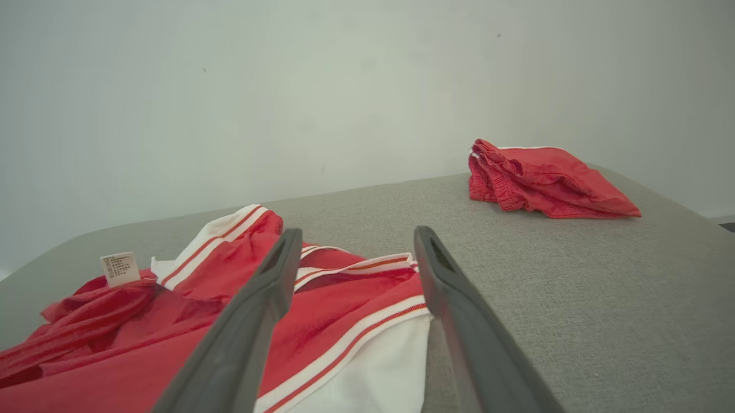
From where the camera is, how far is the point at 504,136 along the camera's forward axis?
1.946 feet

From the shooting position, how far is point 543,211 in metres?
0.311

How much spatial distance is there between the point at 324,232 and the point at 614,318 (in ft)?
0.961

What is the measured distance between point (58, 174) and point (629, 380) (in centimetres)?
111.4

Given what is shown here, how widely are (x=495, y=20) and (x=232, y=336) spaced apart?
0.647 metres

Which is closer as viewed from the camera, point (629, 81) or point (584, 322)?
point (584, 322)

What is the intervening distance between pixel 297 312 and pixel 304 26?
53.6 centimetres

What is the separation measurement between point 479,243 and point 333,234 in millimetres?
170

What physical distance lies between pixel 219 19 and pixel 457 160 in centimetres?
54.8

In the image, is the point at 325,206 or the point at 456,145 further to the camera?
the point at 456,145

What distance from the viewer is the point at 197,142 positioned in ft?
2.059

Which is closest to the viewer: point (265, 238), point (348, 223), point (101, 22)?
point (265, 238)

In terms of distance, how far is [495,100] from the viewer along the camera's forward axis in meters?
0.562

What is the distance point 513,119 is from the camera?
57.6cm

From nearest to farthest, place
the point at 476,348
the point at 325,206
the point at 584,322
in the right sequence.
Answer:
the point at 476,348 → the point at 584,322 → the point at 325,206

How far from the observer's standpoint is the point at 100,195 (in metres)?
0.703

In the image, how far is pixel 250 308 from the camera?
0.075 m

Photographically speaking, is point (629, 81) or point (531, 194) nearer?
point (531, 194)

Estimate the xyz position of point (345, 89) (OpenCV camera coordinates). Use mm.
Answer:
(-47, -279, 565)

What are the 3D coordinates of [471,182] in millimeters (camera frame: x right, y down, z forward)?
(142, -62, 388)

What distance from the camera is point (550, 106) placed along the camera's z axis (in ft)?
1.842

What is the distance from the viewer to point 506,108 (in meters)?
0.568

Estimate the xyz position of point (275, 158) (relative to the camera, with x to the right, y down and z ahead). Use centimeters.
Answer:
(-21.2, -15.7, 63.8)
